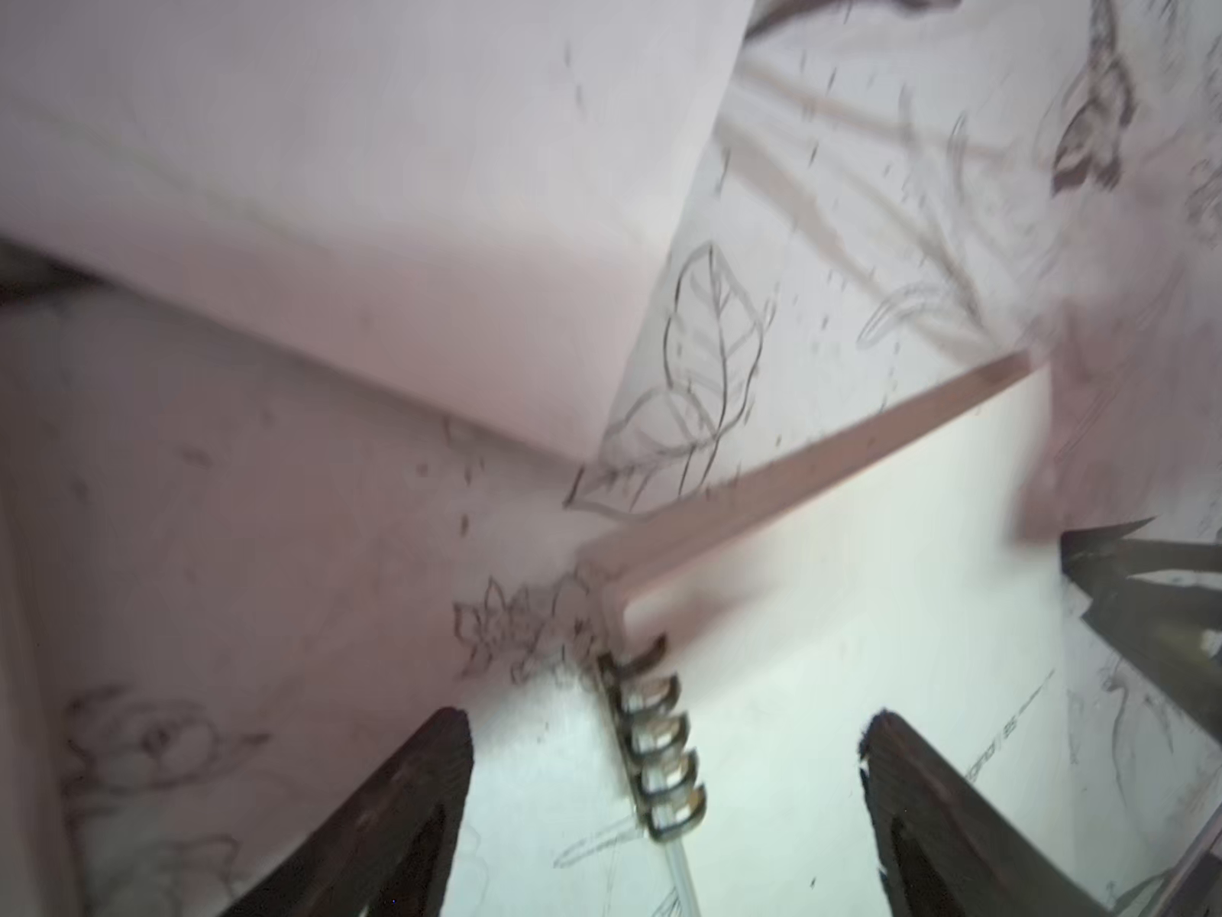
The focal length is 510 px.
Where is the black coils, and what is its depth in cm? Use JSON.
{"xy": [659, 754], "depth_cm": 11.9}
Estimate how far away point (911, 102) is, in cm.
15.6
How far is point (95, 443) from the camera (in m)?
0.073
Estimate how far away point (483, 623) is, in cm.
10.3
